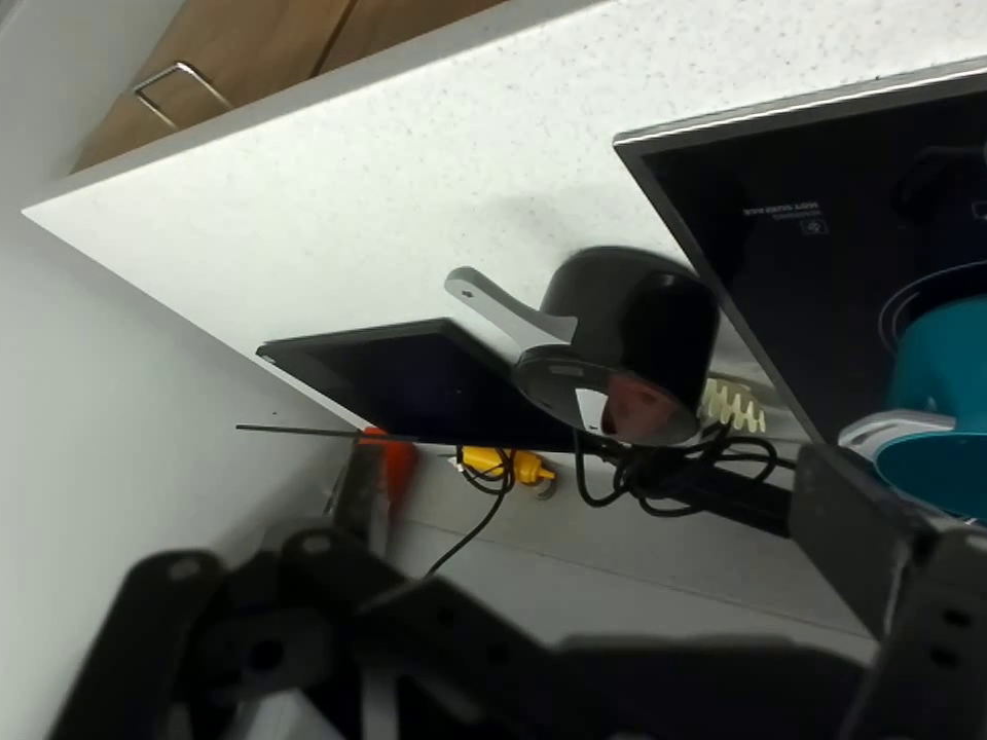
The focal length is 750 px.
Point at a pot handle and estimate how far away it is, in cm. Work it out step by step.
Pixel: (531, 327)
Edge pixels: (444, 283), (569, 343)
Size in pixels = √((569 - 444)² + (343 - 283)²) = 139 px
Actual size ≈ 7.7 cm
Depth = focal length × actual size / size in pixels = 750 × 7.7 / 139 = 41.5 cm
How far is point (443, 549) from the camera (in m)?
1.044
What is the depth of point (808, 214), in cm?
36.3
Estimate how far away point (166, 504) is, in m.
1.007
